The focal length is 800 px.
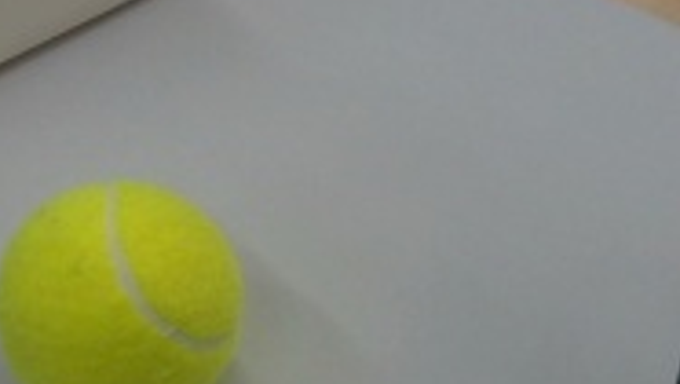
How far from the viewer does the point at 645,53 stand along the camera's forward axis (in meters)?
0.370

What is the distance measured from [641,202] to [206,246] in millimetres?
172

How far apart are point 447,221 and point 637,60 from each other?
0.442 feet

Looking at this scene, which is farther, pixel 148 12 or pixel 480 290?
pixel 148 12

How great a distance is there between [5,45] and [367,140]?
0.512 ft

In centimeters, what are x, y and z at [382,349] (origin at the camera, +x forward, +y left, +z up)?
(24.2, -1.2, -4.8)

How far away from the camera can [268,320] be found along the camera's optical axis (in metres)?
0.248

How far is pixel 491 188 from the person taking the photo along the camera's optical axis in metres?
0.300

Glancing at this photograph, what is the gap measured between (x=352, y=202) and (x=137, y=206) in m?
0.112

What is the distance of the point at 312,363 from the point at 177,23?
0.653 ft

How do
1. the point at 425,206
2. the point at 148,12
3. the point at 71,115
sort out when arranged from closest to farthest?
1. the point at 425,206
2. the point at 71,115
3. the point at 148,12

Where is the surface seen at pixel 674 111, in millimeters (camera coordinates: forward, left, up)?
(340, -130, 30)

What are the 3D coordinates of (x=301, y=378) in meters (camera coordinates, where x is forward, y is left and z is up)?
(0.232, 0.011, -0.055)

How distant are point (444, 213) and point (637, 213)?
67mm

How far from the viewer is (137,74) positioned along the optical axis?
34.1 cm

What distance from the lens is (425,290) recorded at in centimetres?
26.1

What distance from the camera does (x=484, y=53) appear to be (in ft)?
1.198

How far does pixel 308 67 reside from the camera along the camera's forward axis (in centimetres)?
35.1

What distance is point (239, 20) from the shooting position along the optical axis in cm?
37.6

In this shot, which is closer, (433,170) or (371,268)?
(371,268)

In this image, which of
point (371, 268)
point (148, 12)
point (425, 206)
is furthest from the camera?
point (148, 12)

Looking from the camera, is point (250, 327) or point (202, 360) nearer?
point (202, 360)

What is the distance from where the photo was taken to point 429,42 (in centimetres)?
37.0
